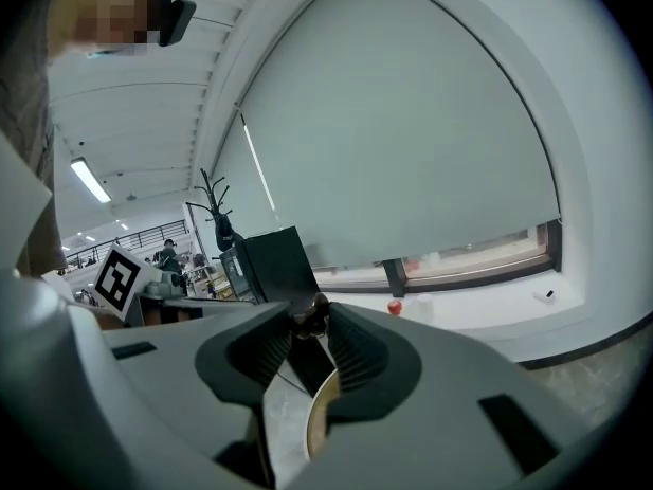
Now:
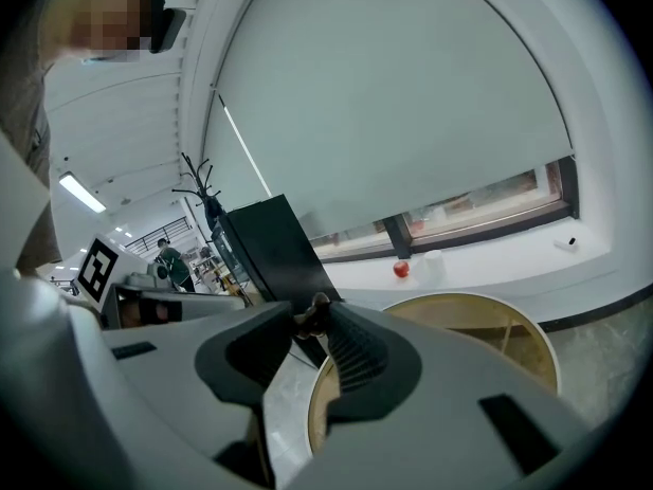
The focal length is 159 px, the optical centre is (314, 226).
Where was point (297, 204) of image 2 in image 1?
[305, 235]
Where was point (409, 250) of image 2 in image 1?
[403, 289]
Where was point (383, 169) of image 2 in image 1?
[389, 218]
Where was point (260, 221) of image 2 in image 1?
[272, 250]
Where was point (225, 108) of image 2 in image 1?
[246, 128]
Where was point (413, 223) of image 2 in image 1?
[409, 263]
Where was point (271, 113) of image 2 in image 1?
[291, 146]
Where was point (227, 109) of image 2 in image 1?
[247, 129]
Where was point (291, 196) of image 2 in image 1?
[301, 228]
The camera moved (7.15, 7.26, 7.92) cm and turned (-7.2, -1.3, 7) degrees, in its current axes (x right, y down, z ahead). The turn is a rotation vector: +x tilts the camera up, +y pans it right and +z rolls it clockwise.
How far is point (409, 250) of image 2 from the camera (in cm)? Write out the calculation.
In image 1: (403, 289)
Lens distortion: too large to triangulate
Depth by eye ≈ 82.1 cm
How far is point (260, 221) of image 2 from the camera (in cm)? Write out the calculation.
In image 1: (272, 250)
Lens distortion: small
Without the rotation = (272, 250) rotated by (7.2, 1.3, -7) degrees = (278, 234)
Shift in x = 278 - 260 = 18 px
Pixels from centre = 278 - 314 = -36 px
Depth = (focal length · move right - pixels from centre · move ahead) / shift = (159 · 7.15 - (-36) · 7.92) / 18 = (1136.85 - (-285.12)) / 18 = 1421.97 / 18 = 79.0 cm
